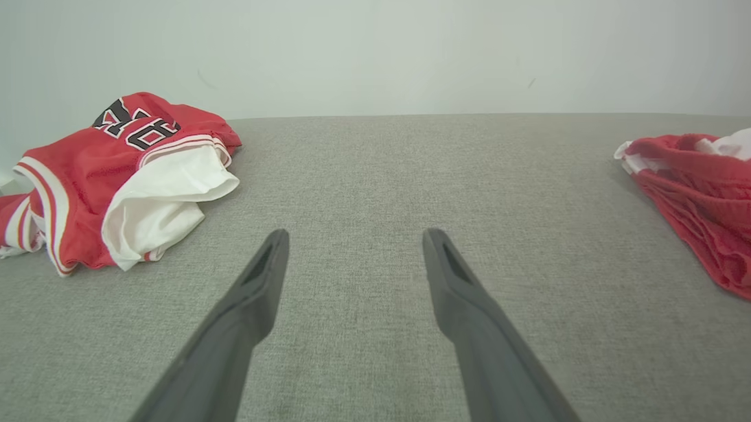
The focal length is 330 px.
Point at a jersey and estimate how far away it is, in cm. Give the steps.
Pixel: (117, 173)
Opposite edges: (1, 258), (230, 126)
Span in the image = √((230 - 1)² + (258 - 126)²) = 264 px
Actual span ≈ 22.9 cm
Depth = focal length × actual span / span in the image = 330 × 22.9 / 264 = 28.6 cm
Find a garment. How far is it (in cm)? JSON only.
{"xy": [723, 202], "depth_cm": 19.3}
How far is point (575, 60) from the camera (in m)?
0.544
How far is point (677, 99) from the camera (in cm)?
56.2
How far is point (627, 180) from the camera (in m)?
0.270
